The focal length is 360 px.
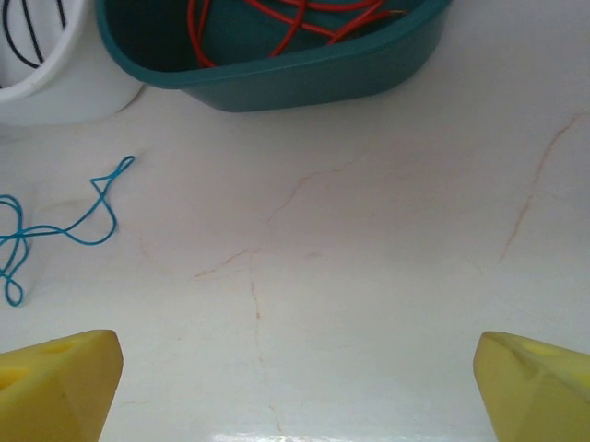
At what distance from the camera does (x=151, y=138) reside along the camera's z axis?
8.96 inches

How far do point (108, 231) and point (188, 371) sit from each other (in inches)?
4.02

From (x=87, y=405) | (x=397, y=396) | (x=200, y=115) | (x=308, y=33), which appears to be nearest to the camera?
(x=87, y=405)

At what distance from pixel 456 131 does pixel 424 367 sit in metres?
0.11

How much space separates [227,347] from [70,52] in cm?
16.8

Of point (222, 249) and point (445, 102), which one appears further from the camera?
point (222, 249)

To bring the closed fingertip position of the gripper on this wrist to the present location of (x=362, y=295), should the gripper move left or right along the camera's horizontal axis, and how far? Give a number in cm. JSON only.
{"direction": "right", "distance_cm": 3.3}

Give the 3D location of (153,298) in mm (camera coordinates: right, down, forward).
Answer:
(-84, 47, 216)

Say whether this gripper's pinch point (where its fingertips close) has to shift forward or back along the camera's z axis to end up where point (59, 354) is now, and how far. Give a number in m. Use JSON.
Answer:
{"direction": "back", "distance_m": 0.017}

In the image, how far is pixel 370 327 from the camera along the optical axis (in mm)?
176

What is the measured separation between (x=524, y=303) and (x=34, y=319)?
29.2 cm

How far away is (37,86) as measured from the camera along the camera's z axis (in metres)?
0.17

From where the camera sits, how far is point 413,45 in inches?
5.39

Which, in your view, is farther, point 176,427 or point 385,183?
point 176,427

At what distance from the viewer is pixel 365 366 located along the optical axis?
0.576 ft

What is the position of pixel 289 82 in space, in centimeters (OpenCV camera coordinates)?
(-0.1, -5.8, 15.2)

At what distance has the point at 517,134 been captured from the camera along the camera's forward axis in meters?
0.17

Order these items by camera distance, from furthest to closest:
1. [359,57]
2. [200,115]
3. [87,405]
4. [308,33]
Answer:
[200,115] > [308,33] > [359,57] > [87,405]

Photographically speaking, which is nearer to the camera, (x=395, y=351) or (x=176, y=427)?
(x=395, y=351)

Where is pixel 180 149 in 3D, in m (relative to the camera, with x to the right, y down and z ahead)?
(-0.069, -0.043, 0.220)

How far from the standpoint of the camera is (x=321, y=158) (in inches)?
7.57

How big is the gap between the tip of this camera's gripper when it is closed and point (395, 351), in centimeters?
9.6

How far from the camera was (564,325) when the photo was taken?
152mm

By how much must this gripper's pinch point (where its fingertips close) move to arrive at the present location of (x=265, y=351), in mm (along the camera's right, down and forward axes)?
(-16, 36, 98)

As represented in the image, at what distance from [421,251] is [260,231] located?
8.4 cm

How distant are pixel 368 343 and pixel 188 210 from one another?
0.12 m

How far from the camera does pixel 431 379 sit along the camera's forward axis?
16.6 cm
